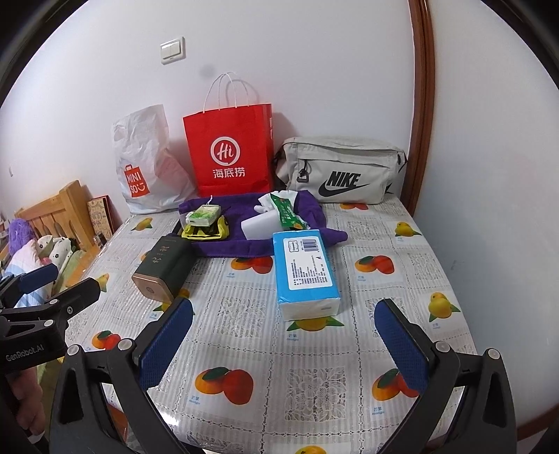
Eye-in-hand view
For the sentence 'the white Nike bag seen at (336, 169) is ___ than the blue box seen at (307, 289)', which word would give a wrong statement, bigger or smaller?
Smaller.
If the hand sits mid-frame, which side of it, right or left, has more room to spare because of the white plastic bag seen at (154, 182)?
Right.
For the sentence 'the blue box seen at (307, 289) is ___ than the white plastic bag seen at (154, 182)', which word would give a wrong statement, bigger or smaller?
Bigger.
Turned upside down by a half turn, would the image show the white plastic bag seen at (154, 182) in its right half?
Yes.
